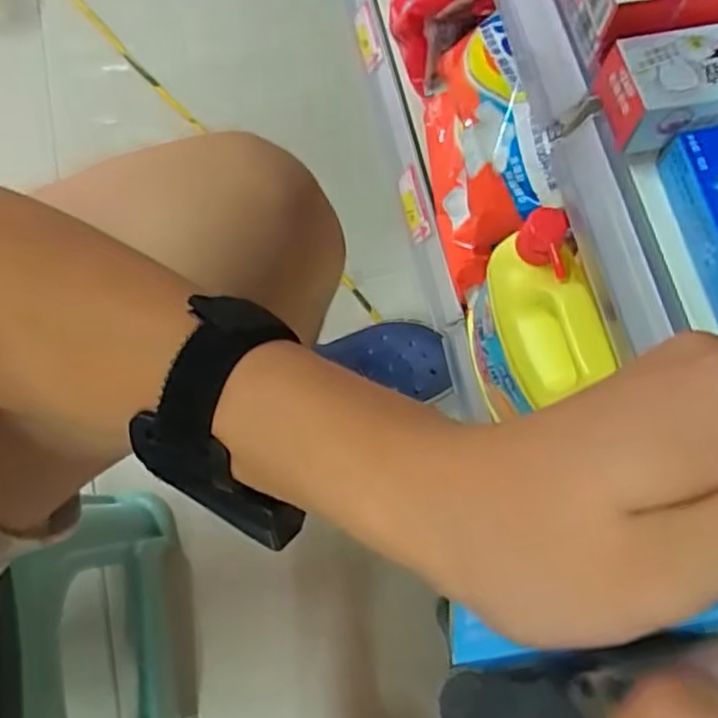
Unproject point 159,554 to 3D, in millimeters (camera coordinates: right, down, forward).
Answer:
(-237, 234, 789)

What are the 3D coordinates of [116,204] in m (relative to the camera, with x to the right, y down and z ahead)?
(-0.116, -0.074, 0.321)

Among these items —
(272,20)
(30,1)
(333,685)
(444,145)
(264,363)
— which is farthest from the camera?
(272,20)

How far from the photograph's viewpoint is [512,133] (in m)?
0.598

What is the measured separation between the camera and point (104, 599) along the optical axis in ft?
2.564

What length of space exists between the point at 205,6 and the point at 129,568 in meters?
1.231

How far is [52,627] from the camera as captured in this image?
57.2 centimetres

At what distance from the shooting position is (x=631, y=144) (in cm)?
34.6

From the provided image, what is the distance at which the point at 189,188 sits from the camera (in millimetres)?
321

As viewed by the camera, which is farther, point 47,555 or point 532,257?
point 47,555

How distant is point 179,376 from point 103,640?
0.678 metres

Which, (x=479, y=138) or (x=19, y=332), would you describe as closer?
(x=19, y=332)

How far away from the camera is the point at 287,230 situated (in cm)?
33.4

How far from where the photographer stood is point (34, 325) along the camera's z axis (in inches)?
8.97

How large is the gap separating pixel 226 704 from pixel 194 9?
1.384 meters

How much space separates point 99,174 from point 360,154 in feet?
3.253

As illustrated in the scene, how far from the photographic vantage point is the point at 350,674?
2.599 ft

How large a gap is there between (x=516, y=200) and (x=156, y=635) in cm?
61.8

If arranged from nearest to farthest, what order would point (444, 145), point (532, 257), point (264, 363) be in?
point (264, 363) < point (532, 257) < point (444, 145)

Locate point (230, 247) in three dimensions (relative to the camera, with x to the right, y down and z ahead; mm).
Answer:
(-64, -55, 330)

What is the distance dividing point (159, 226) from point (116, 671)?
0.618 meters

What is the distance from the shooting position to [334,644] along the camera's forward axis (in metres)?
0.811

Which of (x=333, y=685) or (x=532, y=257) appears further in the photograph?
(x=333, y=685)
